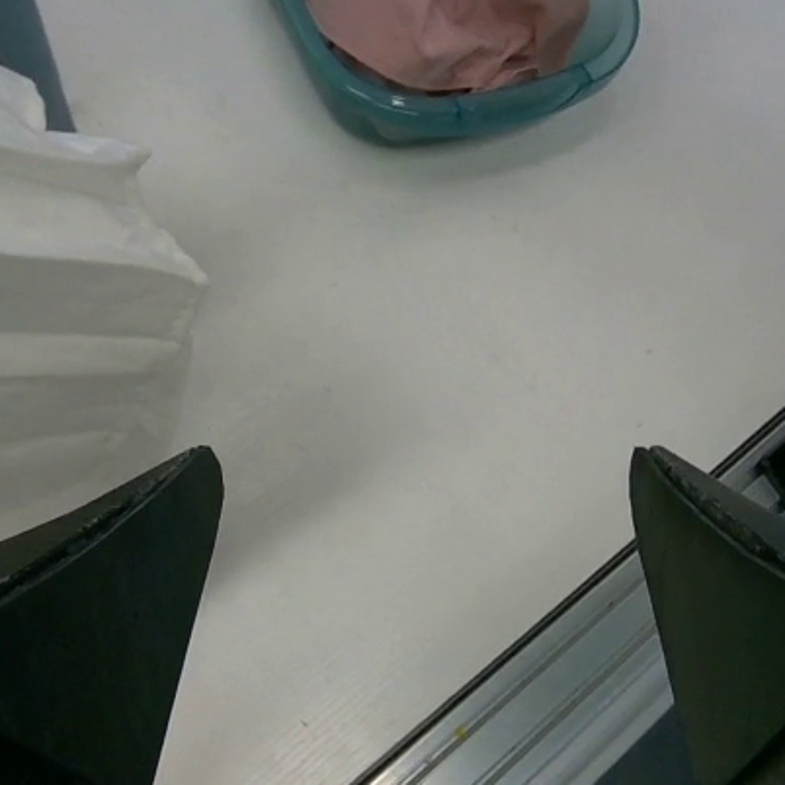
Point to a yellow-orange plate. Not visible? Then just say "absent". absent
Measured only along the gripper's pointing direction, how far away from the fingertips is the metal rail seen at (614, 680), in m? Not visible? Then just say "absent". 0.077
